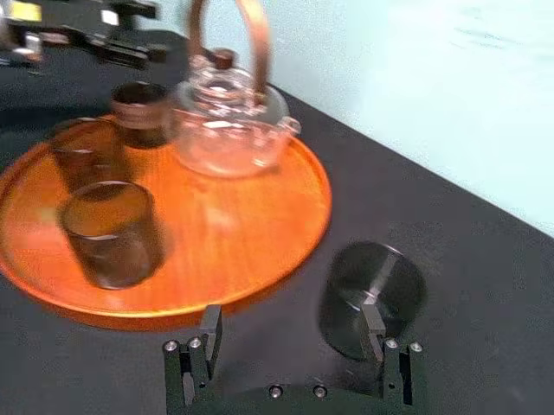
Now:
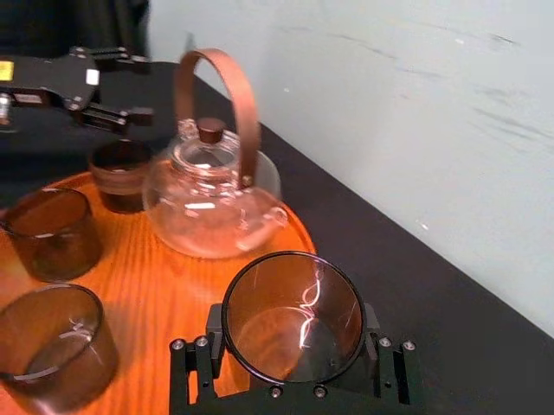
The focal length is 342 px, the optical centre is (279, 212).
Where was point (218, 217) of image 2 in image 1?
[234, 135]
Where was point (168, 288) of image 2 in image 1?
[195, 201]
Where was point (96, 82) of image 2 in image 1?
[114, 22]
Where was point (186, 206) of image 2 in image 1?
[205, 125]
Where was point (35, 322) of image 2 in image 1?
[90, 218]
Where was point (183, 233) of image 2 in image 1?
[204, 152]
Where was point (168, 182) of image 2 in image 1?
[188, 105]
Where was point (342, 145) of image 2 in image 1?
[337, 85]
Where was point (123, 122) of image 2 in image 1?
[142, 56]
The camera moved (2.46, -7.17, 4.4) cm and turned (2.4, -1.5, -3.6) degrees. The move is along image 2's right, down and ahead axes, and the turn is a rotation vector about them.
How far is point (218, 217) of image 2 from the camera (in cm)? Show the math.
Same point in image 1: (234, 135)
Lens distortion: small
Without the rotation = (234, 135) rotated by (-2.4, 1.5, 3.6) degrees = (248, 148)
Shift in y = 148 - 217 = -69 px
Pixels from centre = 148 - 212 = -64 px
Depth = (focal length × move down - pixels from centre × move ahead) / shift = (342 × (-7.17) - (-64) × 4.4) / (-69) = (-2452.14 - (-281.6)) / (-69) = -2170.54 / (-69) = 31.5 cm
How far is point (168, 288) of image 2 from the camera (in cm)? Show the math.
Same point in image 1: (195, 201)
Lens distortion: small
Without the rotation = (195, 201) rotated by (-2.4, 1.5, 3.6) degrees = (205, 210)
Shift in y = 210 - 288 = -78 px
Pixels from centre = 210 - 212 = -2 px
Depth = (focal length × move down - pixels from centre × move ahead) / shift = (342 × (-7.17) - (-2) × 4.4) / (-78) = (-2452.14 - (-8.8)) / (-78) = -2443.34 / (-78) = 31.3 cm
